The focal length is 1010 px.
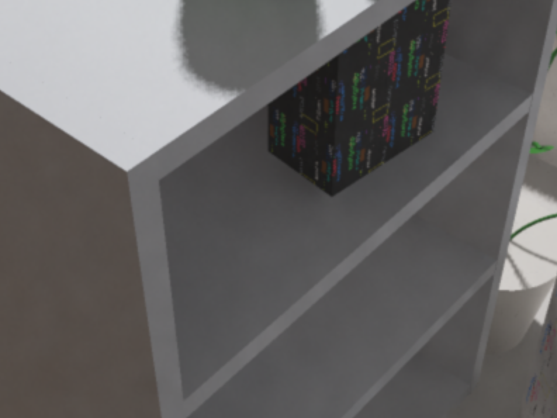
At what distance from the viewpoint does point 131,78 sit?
462 millimetres

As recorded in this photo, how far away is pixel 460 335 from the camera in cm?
95.7

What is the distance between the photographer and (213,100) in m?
0.45

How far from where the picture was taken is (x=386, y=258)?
86.9 centimetres

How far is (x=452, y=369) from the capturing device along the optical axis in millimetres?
996

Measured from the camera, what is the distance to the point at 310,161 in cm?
66.2

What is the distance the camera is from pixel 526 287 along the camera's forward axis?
0.94 m

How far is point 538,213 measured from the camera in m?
1.01

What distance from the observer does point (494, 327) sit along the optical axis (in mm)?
993
